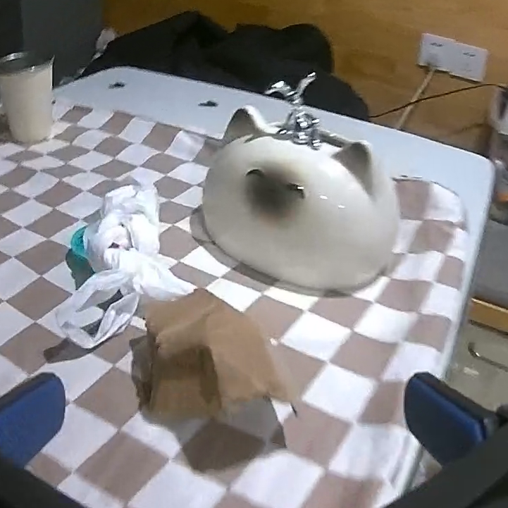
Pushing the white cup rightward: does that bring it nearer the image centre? Yes.
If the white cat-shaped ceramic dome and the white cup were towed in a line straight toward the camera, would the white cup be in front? No.
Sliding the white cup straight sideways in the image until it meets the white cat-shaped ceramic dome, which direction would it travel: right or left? Right.
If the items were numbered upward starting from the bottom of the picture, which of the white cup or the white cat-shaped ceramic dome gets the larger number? The white cup.
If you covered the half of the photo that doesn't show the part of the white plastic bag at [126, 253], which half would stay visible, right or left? Left.
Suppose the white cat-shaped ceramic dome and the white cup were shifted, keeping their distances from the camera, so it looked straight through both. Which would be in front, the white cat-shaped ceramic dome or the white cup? The white cat-shaped ceramic dome.
